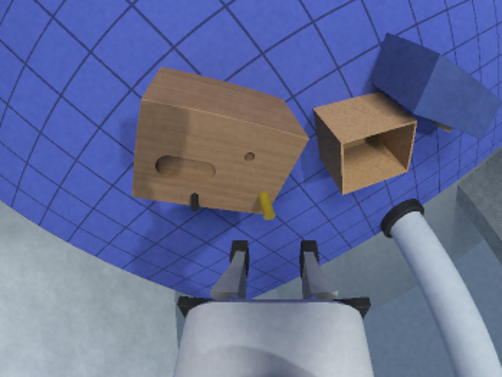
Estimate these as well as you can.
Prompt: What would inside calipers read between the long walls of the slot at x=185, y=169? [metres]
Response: 0.018 metres

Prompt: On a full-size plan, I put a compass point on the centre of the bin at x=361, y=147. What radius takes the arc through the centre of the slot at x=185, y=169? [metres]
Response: 0.165 metres

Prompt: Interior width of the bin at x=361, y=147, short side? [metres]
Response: 0.059 metres

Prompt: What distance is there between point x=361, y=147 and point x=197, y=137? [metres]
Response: 0.194 metres

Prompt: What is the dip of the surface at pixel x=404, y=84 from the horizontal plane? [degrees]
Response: 90°

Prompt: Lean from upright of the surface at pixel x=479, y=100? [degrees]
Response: 90°

